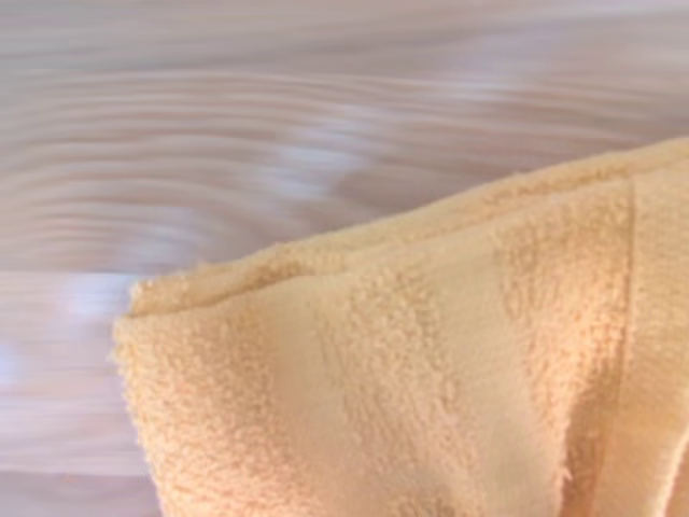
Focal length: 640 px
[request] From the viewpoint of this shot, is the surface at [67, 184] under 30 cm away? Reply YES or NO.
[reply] YES.
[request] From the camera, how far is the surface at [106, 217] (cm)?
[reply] Its depth is about 16 cm.
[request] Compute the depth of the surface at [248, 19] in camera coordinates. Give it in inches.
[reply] About 6 in.
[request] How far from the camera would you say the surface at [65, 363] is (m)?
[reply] I'd say 0.17 m.
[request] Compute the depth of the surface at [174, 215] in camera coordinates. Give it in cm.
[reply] The surface at [174, 215] sits about 16 cm away.
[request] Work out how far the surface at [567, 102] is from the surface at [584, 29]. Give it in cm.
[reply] Straight line: 2 cm.
